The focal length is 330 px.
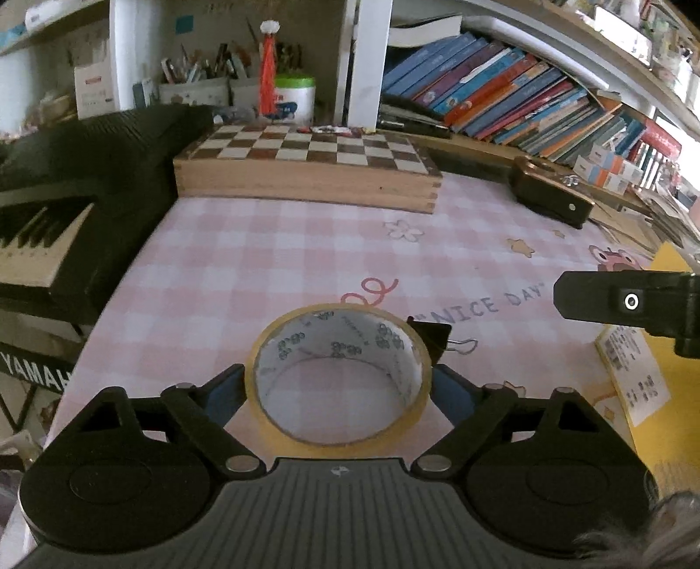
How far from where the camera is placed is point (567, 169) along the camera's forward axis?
0.508 meters

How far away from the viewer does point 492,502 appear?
4.5 centimetres

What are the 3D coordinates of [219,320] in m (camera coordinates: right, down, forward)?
(-0.081, 0.020, 0.214)

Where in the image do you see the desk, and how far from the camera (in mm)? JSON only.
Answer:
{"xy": [306, 254], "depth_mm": 274}

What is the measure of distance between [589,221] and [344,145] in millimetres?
434

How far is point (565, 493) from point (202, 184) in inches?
14.49

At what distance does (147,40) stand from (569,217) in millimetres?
806

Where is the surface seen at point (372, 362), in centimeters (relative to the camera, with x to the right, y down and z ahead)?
(2.1, 4.2, 19.3)

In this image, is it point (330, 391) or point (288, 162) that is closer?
point (330, 391)

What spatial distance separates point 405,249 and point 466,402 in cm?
20.4

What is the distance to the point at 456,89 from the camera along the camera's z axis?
0.439 metres

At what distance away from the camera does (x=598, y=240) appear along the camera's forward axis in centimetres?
38.8

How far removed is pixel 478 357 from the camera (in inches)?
8.36

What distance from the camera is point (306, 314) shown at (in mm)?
169

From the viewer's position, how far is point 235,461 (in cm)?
6.0

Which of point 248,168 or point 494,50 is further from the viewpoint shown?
point 494,50

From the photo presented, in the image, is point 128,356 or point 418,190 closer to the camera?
point 128,356

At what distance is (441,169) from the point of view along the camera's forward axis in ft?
1.575

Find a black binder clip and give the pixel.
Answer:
[431,341]
